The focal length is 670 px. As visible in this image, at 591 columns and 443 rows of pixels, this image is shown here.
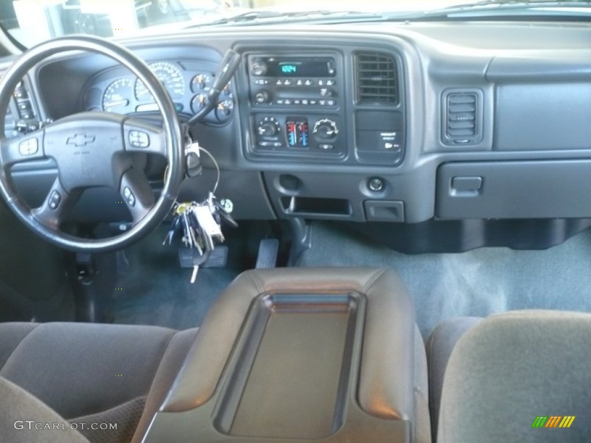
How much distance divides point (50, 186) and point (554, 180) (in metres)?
1.37

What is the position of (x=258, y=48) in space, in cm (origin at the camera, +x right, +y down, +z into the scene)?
(-9, -42, 164)

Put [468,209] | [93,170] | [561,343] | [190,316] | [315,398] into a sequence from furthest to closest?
[190,316] → [468,209] → [93,170] → [315,398] → [561,343]

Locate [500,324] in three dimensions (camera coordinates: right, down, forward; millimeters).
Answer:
(214, 107, 702)

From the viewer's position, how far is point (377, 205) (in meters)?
1.84

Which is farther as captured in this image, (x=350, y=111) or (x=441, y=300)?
(x=441, y=300)

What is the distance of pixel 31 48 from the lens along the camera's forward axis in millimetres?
1465

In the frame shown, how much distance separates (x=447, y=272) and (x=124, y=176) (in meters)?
1.11

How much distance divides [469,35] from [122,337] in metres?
1.18

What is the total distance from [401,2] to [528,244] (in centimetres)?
83

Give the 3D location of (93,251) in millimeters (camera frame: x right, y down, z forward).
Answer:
(-456, 68, 1519)

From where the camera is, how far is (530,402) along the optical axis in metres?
0.68

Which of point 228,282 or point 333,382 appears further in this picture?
point 228,282

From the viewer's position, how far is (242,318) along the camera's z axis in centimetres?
125

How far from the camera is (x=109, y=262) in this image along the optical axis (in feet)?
7.53

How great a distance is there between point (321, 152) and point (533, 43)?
1.95 feet

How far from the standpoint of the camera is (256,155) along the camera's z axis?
1791mm

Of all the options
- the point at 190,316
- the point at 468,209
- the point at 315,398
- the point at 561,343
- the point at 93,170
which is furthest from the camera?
the point at 190,316

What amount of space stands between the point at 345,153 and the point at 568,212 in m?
0.62

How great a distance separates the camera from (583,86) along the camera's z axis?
1.56 m

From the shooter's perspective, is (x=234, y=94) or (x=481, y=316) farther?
(x=481, y=316)

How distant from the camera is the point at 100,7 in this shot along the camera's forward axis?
2.02 meters

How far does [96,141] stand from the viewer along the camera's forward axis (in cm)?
150
